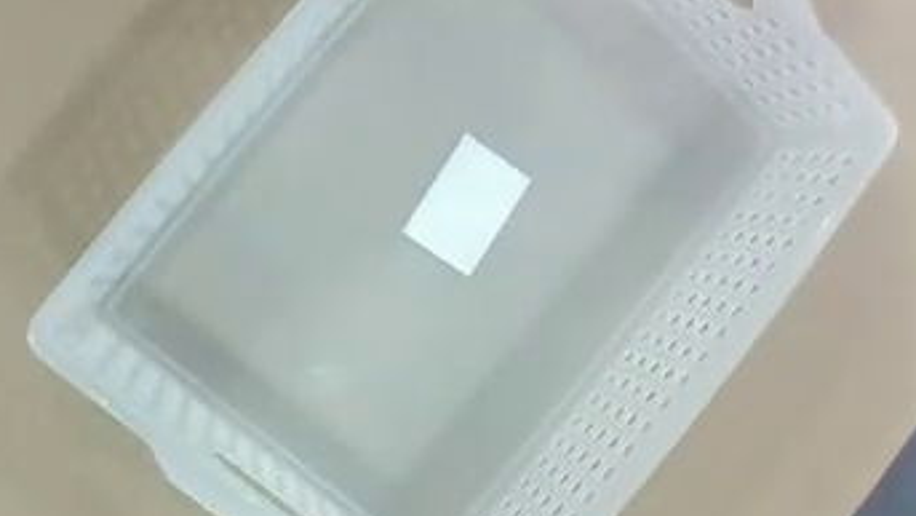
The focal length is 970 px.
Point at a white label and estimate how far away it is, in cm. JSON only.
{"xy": [466, 204], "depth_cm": 41.5}
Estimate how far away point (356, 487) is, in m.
0.423
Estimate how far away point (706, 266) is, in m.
0.425
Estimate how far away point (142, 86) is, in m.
0.389
